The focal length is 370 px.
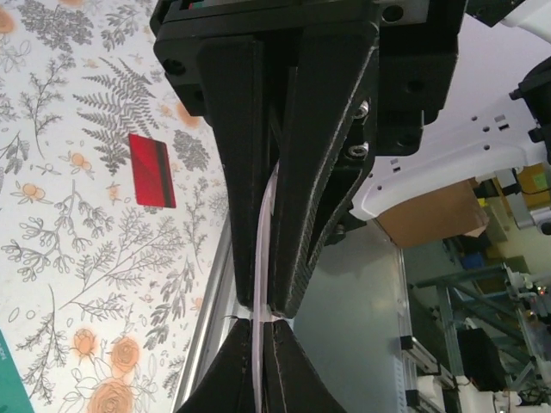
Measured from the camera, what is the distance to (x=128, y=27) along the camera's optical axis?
46.5 centimetres

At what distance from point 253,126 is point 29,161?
290 mm

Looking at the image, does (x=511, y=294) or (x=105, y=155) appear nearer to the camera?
(x=105, y=155)

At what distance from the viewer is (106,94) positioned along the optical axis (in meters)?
0.399

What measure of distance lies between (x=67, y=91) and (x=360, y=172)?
342mm

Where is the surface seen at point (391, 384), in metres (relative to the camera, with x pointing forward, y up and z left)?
(0.735, -0.346, -0.224)

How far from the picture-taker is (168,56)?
0.120m

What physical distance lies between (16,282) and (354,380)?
539mm

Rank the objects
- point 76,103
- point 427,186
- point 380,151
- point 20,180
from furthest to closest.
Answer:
1. point 427,186
2. point 76,103
3. point 20,180
4. point 380,151

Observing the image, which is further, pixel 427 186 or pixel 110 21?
pixel 110 21

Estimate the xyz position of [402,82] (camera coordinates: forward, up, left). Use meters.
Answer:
(0.138, 0.045, -0.046)

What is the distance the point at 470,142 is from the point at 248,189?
0.336m

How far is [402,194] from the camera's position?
1.379ft

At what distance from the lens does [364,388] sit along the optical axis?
25.52 inches

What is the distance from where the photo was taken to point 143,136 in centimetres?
42.3

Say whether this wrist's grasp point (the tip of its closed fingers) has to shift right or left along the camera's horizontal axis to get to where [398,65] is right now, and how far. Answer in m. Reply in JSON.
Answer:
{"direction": "right", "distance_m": 0.047}

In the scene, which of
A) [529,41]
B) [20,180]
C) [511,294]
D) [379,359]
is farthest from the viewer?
[511,294]

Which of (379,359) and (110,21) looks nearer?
(110,21)

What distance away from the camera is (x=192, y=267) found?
419 mm

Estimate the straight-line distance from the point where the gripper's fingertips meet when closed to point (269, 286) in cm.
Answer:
1.4

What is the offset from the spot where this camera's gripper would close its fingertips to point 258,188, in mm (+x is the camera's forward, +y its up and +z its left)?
(7, 39, 1)

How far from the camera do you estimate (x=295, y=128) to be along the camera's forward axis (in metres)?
0.099

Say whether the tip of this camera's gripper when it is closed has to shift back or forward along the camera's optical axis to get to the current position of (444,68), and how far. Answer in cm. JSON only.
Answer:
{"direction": "forward", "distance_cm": 3.6}

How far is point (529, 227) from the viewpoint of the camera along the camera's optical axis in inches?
31.91

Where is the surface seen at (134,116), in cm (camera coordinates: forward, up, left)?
(42.3, 10.4, 16.4)

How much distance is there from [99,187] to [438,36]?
32.5 cm

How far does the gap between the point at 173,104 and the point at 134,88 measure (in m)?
0.059
